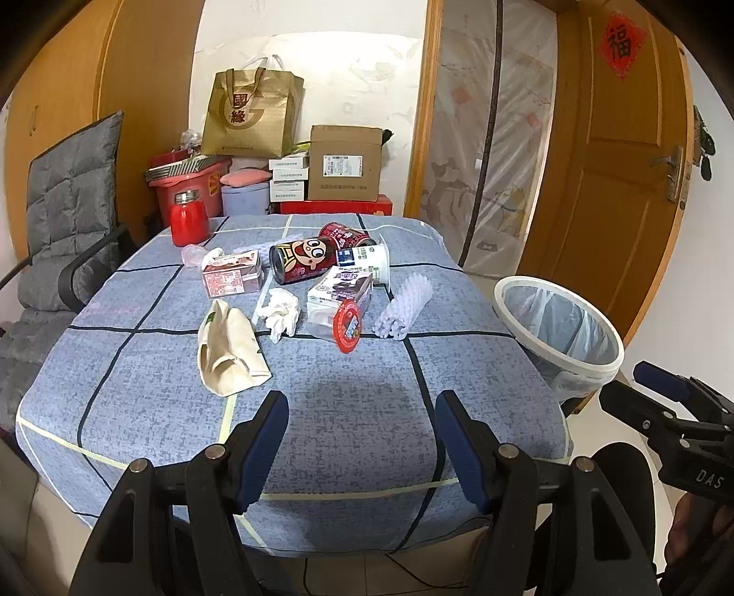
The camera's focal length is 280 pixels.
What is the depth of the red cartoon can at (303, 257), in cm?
35.9
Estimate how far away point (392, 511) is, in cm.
19.0
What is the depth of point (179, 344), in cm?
24.3
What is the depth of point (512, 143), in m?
1.132
